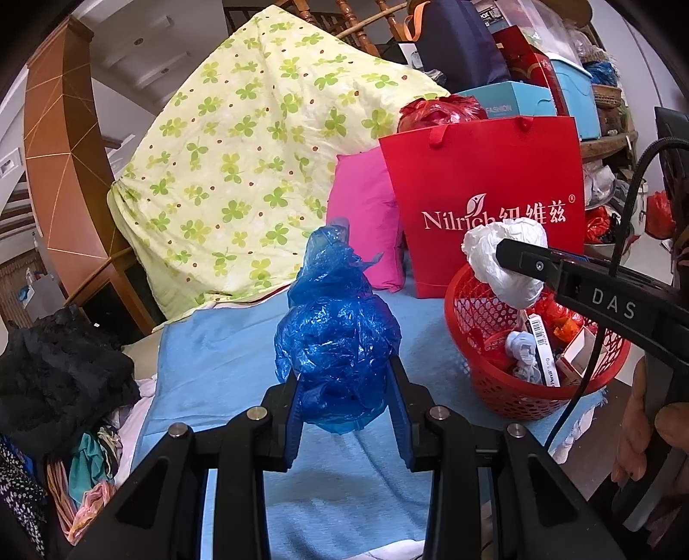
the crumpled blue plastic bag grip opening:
6 centimetres
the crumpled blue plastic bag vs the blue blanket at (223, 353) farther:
the blue blanket
